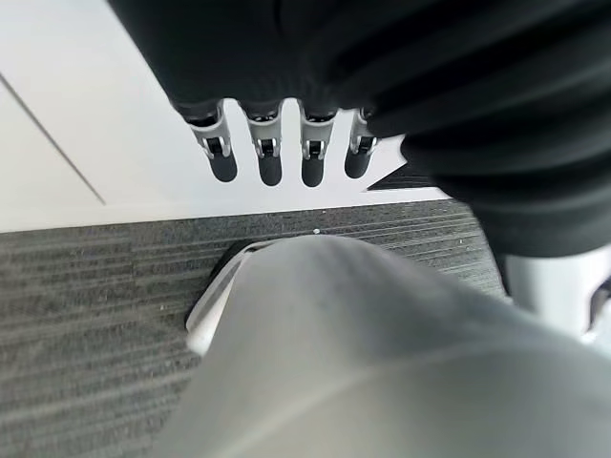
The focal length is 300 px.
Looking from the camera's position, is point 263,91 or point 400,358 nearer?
point 263,91

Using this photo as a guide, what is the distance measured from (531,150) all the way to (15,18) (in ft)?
0.745

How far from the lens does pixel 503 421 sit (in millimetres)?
80

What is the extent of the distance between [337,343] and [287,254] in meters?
0.084

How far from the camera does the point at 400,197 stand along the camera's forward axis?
647 millimetres

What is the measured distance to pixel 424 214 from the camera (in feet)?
2.455

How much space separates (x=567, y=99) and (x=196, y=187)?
0.407m

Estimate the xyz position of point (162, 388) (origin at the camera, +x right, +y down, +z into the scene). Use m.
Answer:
(-0.240, 0.233, 0.478)

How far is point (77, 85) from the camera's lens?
0.193 meters

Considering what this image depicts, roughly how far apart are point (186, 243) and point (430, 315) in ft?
1.607

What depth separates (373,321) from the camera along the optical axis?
0.397ft

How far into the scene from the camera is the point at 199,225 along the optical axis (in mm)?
541

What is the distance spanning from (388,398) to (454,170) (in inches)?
2.69

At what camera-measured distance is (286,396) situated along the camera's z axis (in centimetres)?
9.8

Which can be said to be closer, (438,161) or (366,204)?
(438,161)

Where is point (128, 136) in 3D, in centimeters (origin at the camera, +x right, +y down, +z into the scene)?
(-16.2, -9.5, 26.2)

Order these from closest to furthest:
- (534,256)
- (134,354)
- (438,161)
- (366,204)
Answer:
(438,161) < (534,256) < (134,354) < (366,204)

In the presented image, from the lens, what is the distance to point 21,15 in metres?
0.141

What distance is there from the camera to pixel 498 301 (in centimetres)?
12.7

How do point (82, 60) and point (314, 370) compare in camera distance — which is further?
point (82, 60)

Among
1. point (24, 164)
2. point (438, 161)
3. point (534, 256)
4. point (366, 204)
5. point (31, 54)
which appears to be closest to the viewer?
point (438, 161)

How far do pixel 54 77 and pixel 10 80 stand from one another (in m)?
0.025

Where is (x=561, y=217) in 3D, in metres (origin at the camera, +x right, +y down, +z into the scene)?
(0.062, -0.007, 0.074)
